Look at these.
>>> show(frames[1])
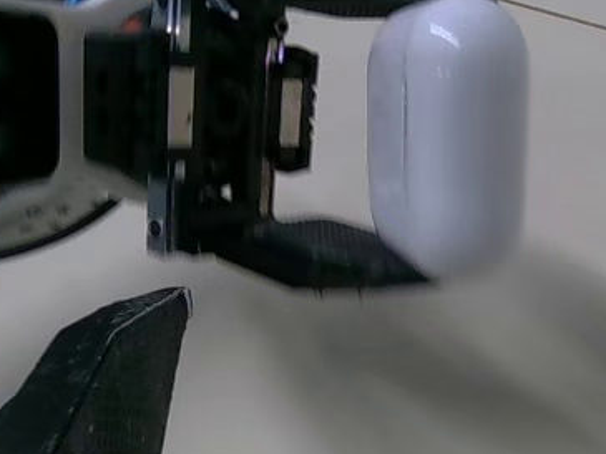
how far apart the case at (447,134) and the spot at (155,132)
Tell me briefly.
I get 8.0 centimetres.
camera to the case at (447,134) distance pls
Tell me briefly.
It's roughly 9.6 centimetres from the lens.
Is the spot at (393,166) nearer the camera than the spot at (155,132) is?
yep
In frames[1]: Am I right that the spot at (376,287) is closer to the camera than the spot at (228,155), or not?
yep
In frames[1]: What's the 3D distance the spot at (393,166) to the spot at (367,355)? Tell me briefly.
Around 13.0 centimetres, point to point.
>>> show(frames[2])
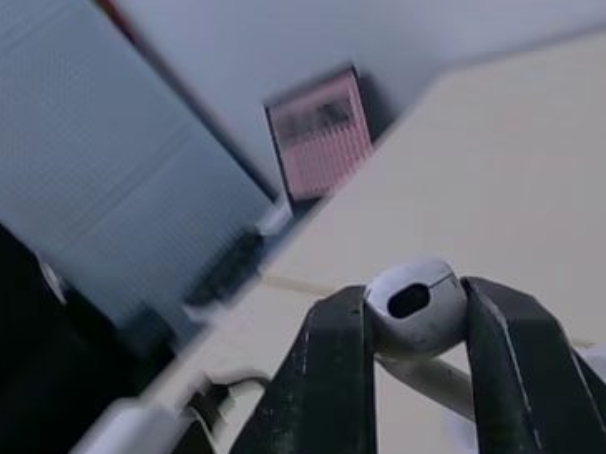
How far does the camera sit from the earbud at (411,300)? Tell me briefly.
Close to 9.7 centimetres.
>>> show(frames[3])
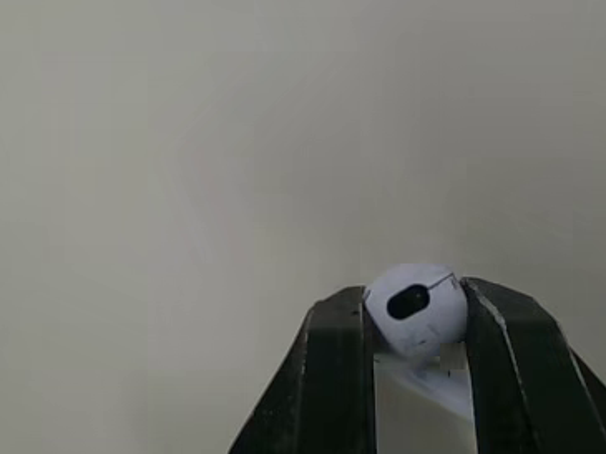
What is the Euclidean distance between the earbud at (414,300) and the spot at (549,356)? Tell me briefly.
My estimate is 2.3 centimetres.
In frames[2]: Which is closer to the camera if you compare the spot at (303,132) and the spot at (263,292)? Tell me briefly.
The spot at (263,292) is closest.
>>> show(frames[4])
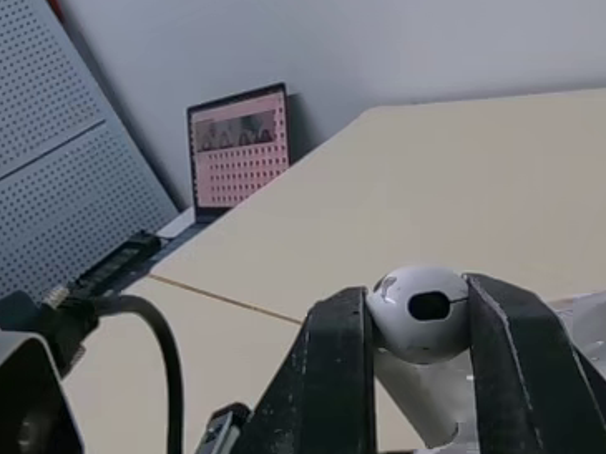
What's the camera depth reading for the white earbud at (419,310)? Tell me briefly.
It's about 9.6 centimetres away.
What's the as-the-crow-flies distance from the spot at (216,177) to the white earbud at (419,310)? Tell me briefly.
About 101.0 centimetres apart.
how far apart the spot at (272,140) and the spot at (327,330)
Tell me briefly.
Roughly 88.2 centimetres.
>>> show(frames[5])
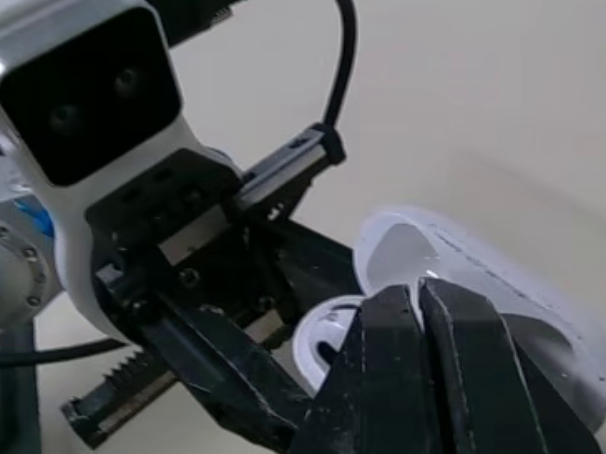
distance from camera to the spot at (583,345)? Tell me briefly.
It's about 8.5 centimetres away.
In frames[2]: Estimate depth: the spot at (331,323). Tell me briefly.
Depth: 8.2 centimetres.
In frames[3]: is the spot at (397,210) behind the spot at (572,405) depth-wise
yep
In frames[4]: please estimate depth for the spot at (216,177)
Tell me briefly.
Depth: 108.8 centimetres.
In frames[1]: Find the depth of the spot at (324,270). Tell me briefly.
I'd estimate 14.0 centimetres.
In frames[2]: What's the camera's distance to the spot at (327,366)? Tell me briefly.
The depth is 7.4 centimetres.
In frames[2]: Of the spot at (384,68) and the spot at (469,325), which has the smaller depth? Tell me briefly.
The spot at (469,325), I think.
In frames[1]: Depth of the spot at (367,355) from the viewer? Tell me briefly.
22.6 centimetres.
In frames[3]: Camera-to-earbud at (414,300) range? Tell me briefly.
Its depth is about 9.0 centimetres.
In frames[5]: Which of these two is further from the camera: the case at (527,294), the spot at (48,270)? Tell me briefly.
The spot at (48,270), it's more distant.
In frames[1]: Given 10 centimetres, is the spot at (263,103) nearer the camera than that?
nope
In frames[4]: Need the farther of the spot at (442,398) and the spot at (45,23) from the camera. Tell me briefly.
The spot at (45,23) is deeper.
